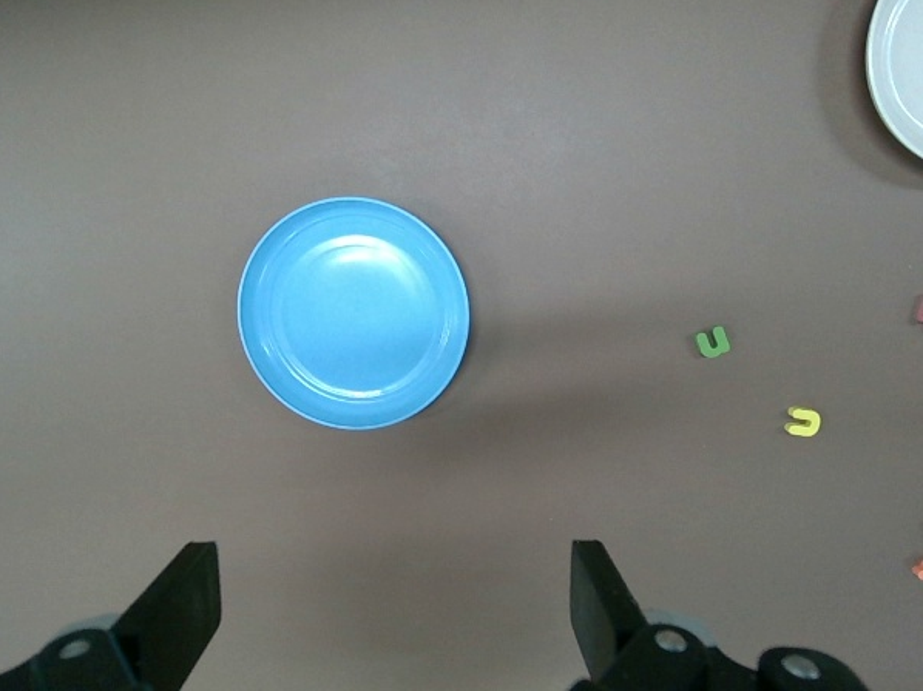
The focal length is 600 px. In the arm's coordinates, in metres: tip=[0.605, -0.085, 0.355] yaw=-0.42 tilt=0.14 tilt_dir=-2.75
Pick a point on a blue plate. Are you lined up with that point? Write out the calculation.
Blue plate: at (355, 315)
Spot straight below the gripper: (462, 322)
Gap right in the image ~ -0.094 m
Gap up in the image ~ 0.004 m
Image right, in the arm's axes = (cos(yaw), sin(yaw)) = (cos(-0.42), sin(-0.42)) = (0.913, -0.408)
Image up, in the arm's axes = (-sin(yaw), cos(yaw)) = (0.408, 0.913)
Move = gap right * image right + gap up * image up = -0.094 * (0.913, -0.408) + 0.004 * (0.408, 0.913) = (-0.084, 0.042) m
New position = tip + move = (0.605, -0.085) + (-0.084, 0.042) = (0.521, -0.043) m
Distance to move = sqrt((-0.084)**2 + 0.042**2) = 0.094 m
Lined up (within 0.02 m)? 0.094 >= 0.02, so no
